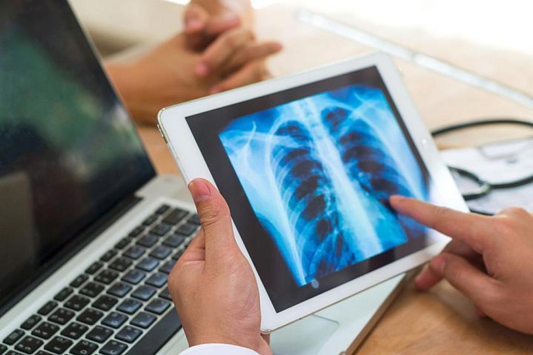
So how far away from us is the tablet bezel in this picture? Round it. 35 inches
